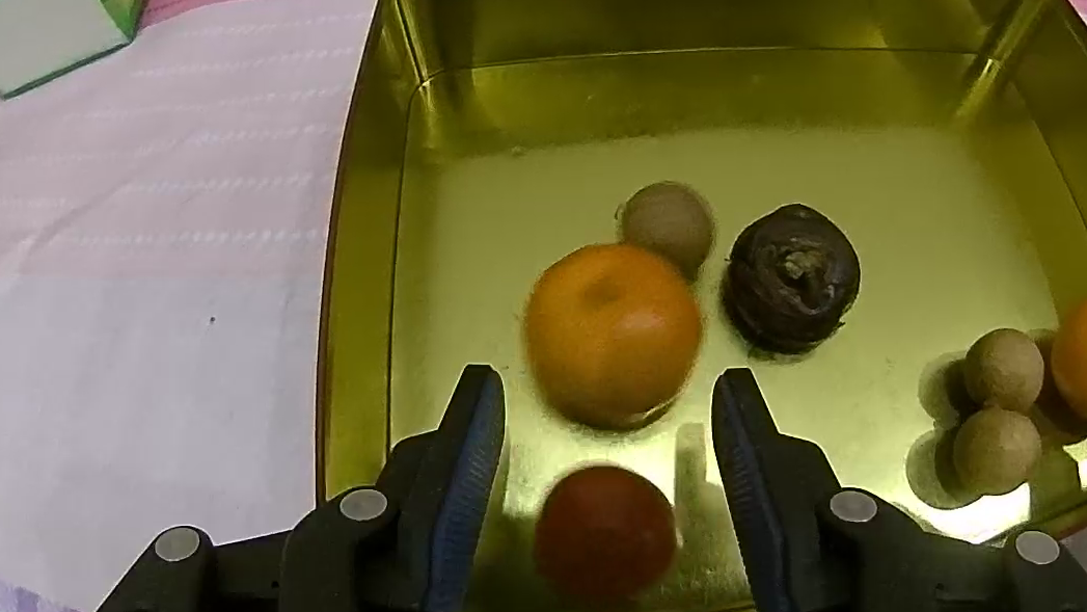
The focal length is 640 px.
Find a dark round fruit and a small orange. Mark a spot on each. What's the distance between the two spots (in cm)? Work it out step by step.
Dark round fruit: pixel (603, 542), depth ≈ 11.6 cm
Small orange: pixel (615, 322), depth ≈ 13.5 cm
Difference in the image plane ≈ 4.3 cm
Depth difference = 13.5 − 11.6 = 1.9 cm
Distance = √(difference in the image plane² + depth difference²) = √(4.3² + 1.9²) = 4.7 cm
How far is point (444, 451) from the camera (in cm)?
9.0
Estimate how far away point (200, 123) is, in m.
0.207
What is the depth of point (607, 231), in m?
0.185
